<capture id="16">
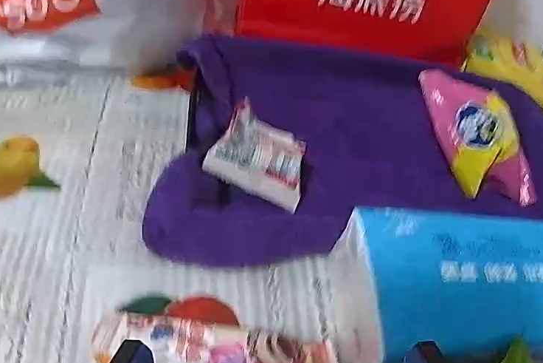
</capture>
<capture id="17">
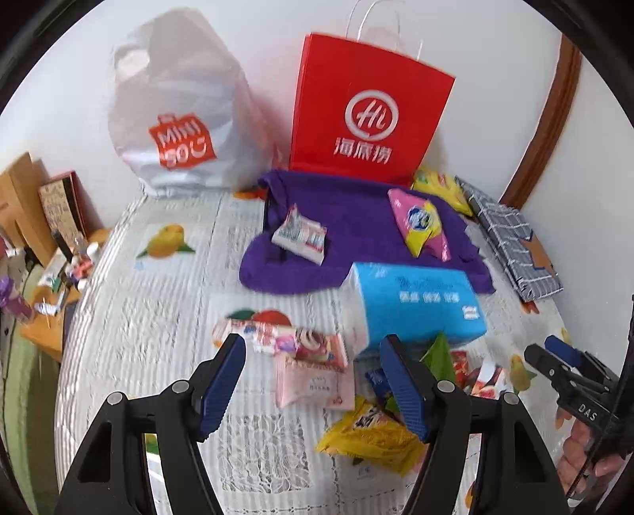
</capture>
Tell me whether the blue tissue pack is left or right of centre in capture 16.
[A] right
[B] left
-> A
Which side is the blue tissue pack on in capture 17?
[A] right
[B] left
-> A
